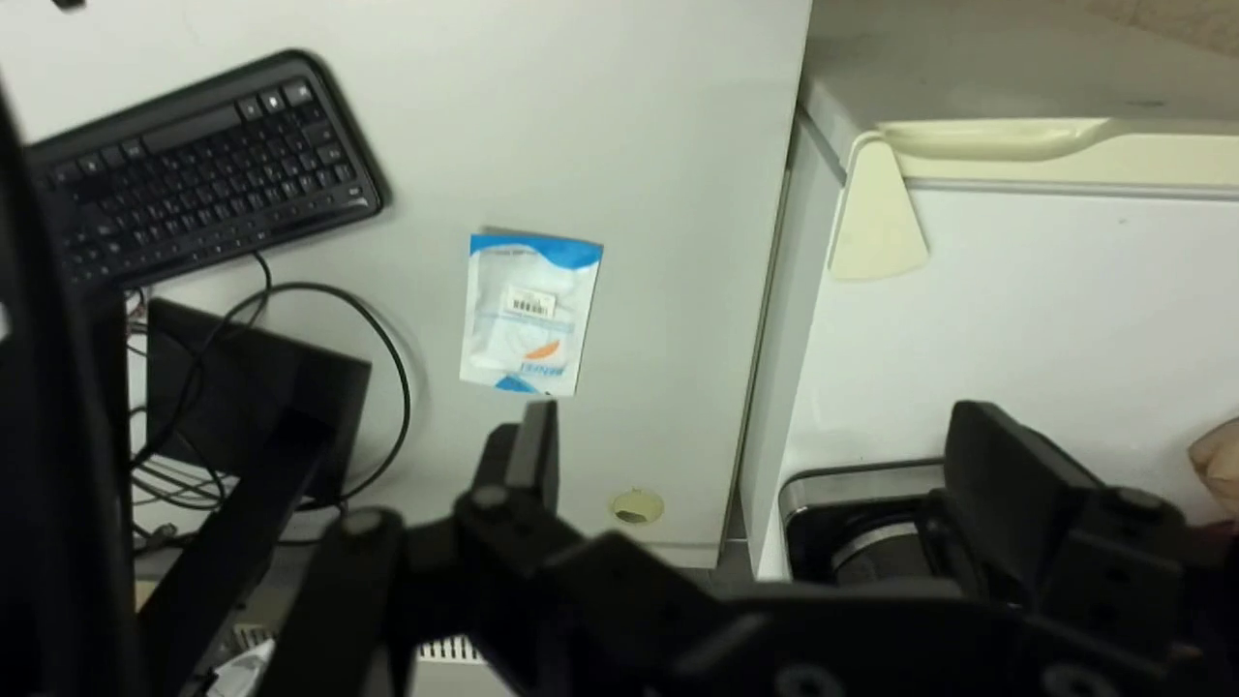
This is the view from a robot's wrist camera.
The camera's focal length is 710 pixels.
Input: width of the blue-white packet at (531, 314)? Measure in centimeters. Answer in JSON.
Output: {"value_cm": 13.6}
Input: How far is the blue-white packet at (531, 314) from where the picture was taken? Measure in centimeters. Answer in JSON.
Output: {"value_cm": 77.8}
